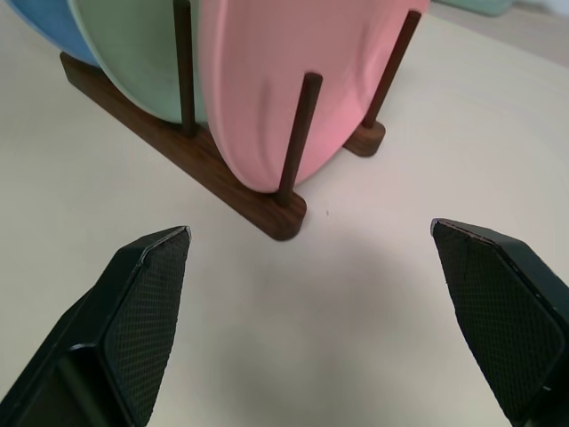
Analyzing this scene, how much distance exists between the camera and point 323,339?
0.16 meters

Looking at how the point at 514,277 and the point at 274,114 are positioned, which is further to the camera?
the point at 274,114

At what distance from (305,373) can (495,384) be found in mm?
88

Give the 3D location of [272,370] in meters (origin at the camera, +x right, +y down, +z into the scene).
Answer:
(-0.003, 0.066, 0.146)

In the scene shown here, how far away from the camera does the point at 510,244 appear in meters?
0.07

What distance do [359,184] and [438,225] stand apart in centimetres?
13.5

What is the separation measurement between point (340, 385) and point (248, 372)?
1.54 inches

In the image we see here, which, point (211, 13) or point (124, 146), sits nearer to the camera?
point (211, 13)

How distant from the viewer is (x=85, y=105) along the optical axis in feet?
0.79

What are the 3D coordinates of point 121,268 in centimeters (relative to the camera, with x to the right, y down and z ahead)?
(-3.2, 1.1, 7.0)

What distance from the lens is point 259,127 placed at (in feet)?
0.54

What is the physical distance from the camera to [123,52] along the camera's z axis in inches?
6.97

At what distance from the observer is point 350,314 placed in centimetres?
16.6

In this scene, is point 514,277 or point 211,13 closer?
point 514,277

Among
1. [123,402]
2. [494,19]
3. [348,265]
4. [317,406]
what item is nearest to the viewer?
[123,402]

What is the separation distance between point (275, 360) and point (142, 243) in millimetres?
94

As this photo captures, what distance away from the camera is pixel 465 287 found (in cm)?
8.5

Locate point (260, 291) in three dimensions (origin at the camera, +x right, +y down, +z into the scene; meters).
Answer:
(-0.009, 0.038, 0.170)

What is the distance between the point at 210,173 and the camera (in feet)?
0.66

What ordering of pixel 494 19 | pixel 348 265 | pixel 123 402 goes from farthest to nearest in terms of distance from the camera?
pixel 494 19 > pixel 348 265 > pixel 123 402

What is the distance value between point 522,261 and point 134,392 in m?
0.08

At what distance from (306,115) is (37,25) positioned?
172 millimetres

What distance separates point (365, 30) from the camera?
21.7 cm
